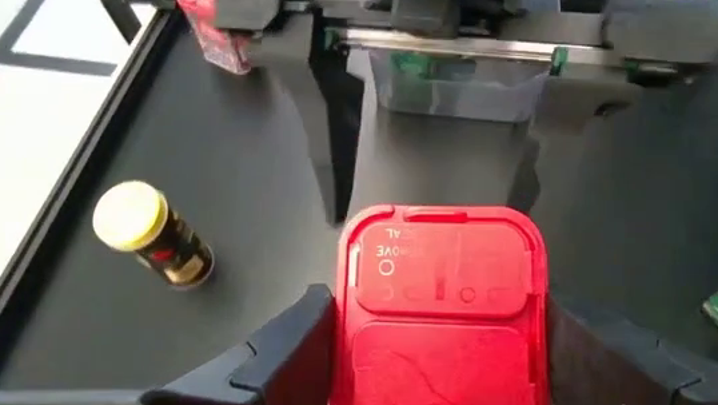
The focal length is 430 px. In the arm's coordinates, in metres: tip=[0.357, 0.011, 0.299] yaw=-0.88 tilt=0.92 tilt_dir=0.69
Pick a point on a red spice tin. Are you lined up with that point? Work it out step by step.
Red spice tin: pixel (446, 326)
Going straight down, the gripper lands at: (433, 310)
Error right in the picture ≈ 0.001 m
Error up in the picture ≈ -0.008 m
Picture right, in the arm's axes = (cos(yaw), sin(yaw)) = (cos(-0.88), sin(-0.88)) = (0.637, -0.771)
Picture up, in the arm's axes = (-sin(yaw), cos(yaw)) = (0.771, 0.637)
Move = error right * picture right + error up * picture up = 0.001 * (0.637, -0.771) + (-0.008) * (0.771, 0.637) = (-0.006, -0.006) m
New position = tip + move = (0.357, 0.011) + (-0.006, -0.006) = (0.351, 0.005) m
Distance to move = sqrt((-0.006)^2 + (-0.006)^2) = 0.008 m
Lined up (within 0.02 m)? 0.008 < 0.02, so yes
